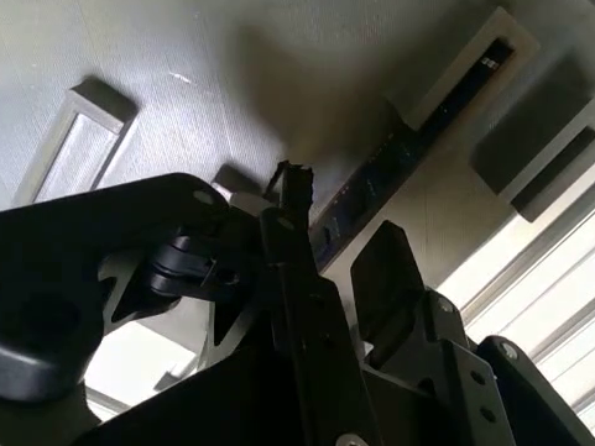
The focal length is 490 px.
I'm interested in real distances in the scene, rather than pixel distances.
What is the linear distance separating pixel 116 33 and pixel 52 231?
82mm

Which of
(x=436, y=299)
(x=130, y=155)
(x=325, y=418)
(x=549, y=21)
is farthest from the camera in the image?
(x=130, y=155)

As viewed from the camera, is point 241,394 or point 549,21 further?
point 549,21

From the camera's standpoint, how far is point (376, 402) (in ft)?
0.262

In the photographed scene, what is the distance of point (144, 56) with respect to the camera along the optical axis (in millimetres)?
144

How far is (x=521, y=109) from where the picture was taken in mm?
148

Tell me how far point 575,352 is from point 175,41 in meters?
0.195

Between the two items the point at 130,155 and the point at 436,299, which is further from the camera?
the point at 130,155

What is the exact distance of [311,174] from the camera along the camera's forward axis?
152 millimetres

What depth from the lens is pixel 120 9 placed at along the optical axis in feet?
0.454

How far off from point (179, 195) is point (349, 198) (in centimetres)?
6.4

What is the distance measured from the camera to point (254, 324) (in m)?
0.094

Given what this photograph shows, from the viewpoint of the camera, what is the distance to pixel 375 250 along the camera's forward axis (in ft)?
0.469

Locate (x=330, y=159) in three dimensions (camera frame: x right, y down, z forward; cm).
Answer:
(1.1, -2.0, 15.7)

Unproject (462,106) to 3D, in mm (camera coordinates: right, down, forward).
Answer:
(43, -30, 126)

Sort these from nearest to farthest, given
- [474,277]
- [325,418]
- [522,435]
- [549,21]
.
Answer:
[325,418], [522,435], [549,21], [474,277]

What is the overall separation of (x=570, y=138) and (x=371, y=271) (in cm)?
6.5

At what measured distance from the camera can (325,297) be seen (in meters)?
0.091

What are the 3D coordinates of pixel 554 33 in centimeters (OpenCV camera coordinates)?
(7.4, -5.4, 13.8)

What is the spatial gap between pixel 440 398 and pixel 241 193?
9.6 cm

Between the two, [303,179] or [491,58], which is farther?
[303,179]

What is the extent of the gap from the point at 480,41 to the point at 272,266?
0.248 ft

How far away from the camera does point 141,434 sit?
0.201 feet
